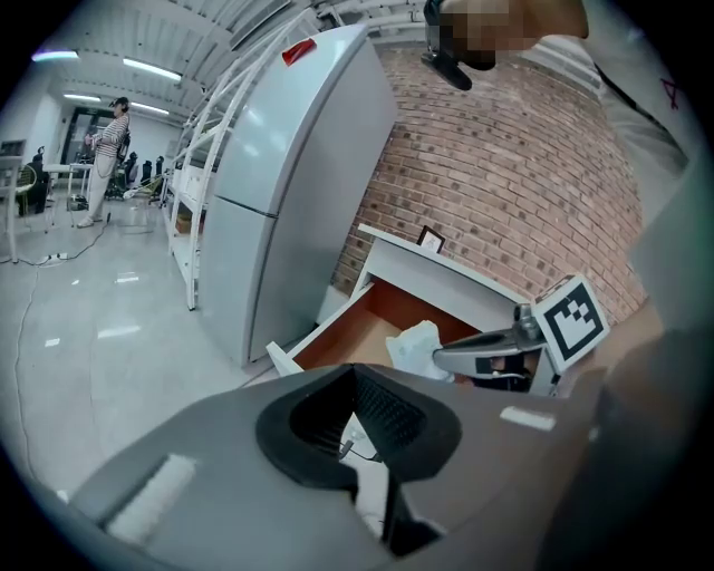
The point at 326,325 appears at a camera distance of 30.5 centimetres.
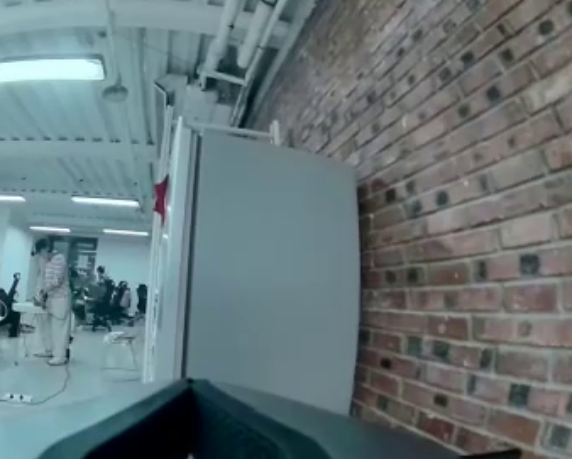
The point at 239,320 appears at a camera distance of 56.0 centimetres.
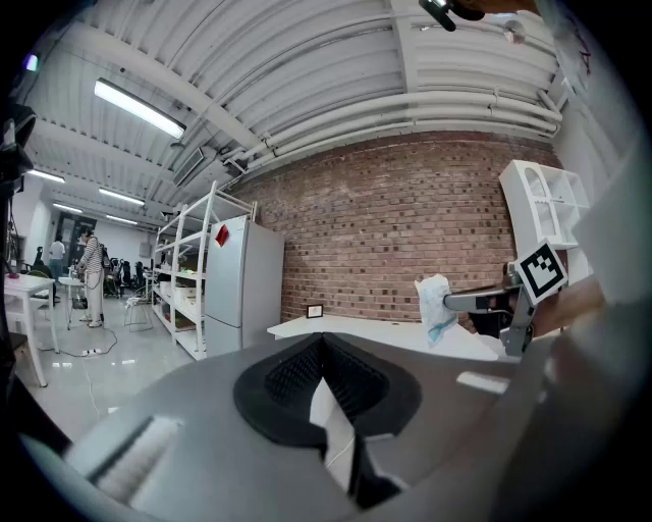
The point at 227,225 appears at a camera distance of 113.8 centimetres.
